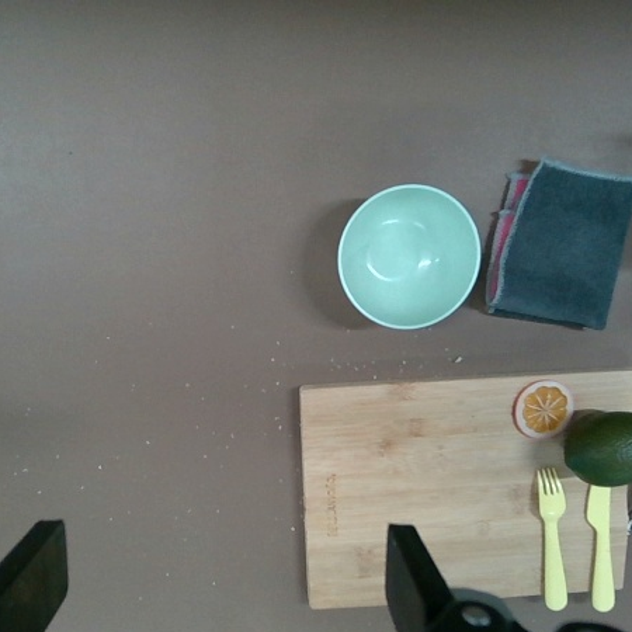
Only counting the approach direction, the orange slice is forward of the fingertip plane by 14in.
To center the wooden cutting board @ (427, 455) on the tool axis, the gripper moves 7in to the right and 4in down.
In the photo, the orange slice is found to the right of the gripper.
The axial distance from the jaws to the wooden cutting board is 14in.
